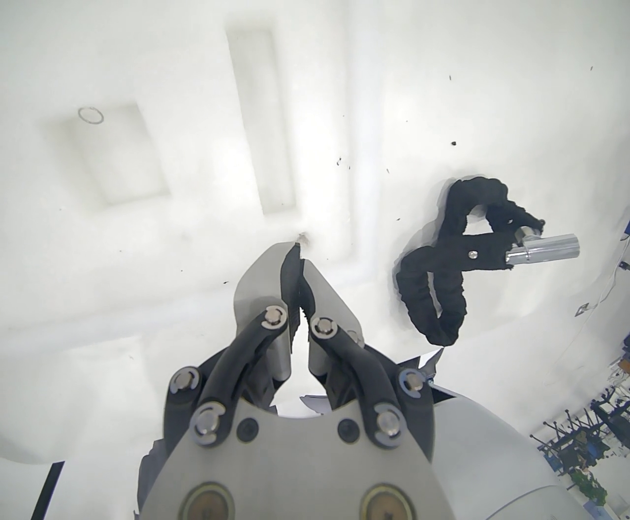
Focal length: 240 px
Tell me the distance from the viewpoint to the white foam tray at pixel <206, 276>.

approximately 19.6 cm

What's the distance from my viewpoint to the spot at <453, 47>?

approximately 15.3 cm

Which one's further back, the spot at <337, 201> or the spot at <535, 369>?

the spot at <535, 369>

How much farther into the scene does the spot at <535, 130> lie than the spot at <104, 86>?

approximately 8.4 cm

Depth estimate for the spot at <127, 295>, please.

approximately 18.7 cm

